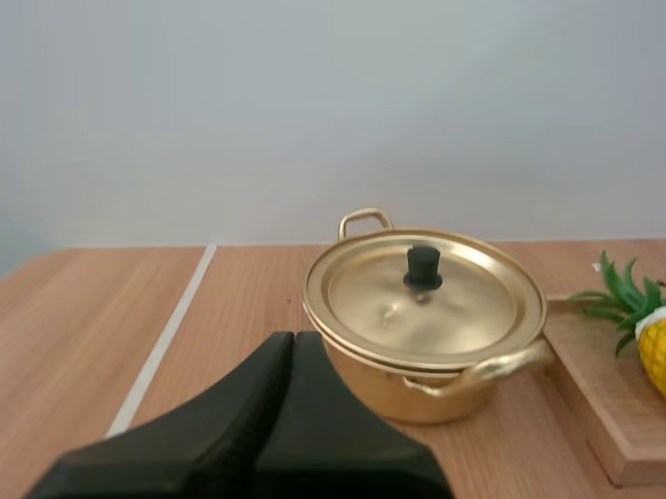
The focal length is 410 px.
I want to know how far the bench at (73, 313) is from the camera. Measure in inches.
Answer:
15.3 inches
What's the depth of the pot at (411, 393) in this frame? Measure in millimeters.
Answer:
246 millimeters
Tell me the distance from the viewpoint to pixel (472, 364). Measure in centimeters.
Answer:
21.5 centimeters
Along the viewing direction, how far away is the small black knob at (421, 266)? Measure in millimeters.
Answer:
275 millimeters
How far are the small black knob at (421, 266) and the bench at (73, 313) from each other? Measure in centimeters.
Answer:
33.8 centimeters
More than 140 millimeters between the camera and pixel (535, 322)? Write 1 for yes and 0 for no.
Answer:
1
